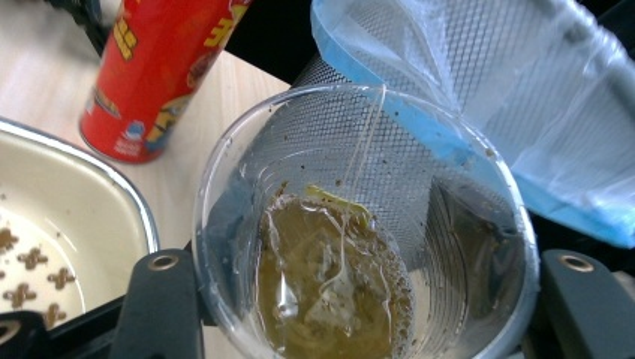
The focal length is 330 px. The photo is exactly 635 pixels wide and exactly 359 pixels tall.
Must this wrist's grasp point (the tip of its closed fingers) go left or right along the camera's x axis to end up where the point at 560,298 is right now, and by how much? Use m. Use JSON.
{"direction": "right", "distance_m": 0.037}

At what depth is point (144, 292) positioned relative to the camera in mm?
62

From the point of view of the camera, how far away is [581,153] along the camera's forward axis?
5.89 inches

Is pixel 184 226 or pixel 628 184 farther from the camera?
pixel 184 226

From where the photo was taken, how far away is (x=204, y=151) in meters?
0.343

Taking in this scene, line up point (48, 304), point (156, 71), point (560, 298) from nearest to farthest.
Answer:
point (560, 298) < point (48, 304) < point (156, 71)

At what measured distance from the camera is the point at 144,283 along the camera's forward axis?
0.064 meters

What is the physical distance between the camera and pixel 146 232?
0.373ft

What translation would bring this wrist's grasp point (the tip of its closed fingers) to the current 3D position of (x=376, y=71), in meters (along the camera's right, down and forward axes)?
(0.022, -0.063, 0.057)

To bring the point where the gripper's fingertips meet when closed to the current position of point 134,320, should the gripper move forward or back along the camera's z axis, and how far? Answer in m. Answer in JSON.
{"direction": "back", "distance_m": 0.057}

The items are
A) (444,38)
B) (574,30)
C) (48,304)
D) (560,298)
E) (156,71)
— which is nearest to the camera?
(560,298)

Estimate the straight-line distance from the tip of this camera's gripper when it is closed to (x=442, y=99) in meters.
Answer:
0.079

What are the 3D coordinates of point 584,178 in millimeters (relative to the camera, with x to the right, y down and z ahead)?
(129, 0, 155)

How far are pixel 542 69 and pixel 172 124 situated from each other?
0.825 feet

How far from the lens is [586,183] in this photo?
15.6 cm

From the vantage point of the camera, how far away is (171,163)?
0.306m

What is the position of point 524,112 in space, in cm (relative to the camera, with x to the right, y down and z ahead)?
(9.3, -3.0, 14.4)

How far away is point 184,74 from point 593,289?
9.36 inches

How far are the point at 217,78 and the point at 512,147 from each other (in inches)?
15.24

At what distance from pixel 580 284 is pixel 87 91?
14.23 inches

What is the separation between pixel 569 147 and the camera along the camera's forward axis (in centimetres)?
14.8

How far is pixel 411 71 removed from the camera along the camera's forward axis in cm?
16.0

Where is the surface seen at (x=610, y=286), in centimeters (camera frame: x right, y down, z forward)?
(5.7, 2.1, 6.2)

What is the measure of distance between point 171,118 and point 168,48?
0.206 ft

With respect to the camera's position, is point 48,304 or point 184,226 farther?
point 184,226

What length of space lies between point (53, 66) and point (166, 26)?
0.544 feet
